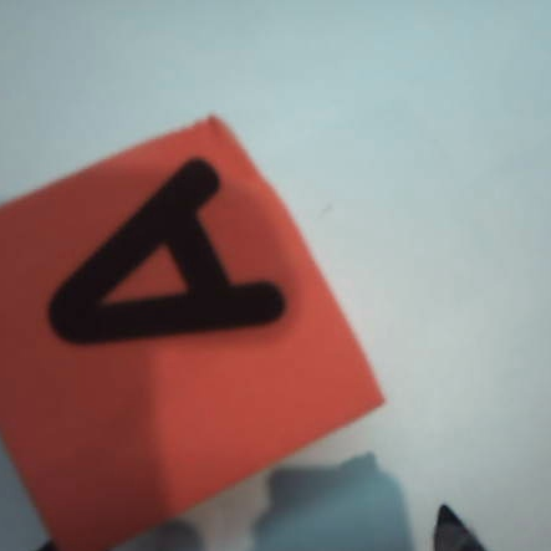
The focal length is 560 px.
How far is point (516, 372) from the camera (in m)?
0.134
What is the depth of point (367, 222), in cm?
13.3
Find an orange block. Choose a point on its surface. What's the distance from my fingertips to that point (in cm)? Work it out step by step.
Where the fingertips would meet: at (270, 526), depth: about 9.5 cm
Orange block: at (149, 330), depth: about 7.6 cm
Ahead = object depth - fingertip depth = 7.6 - 9.5 = -1.9 cm
Right of the fingertips: about -1.4 cm
Down from the fingertips: about -3.4 cm
Straight-line distance = sqrt(ahead^2 + right^2 + down^2) = sqrt((-1.9)^2 + (-1.4)^2 + (-3.4)^2) = 4.1 cm
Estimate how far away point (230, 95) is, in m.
0.132
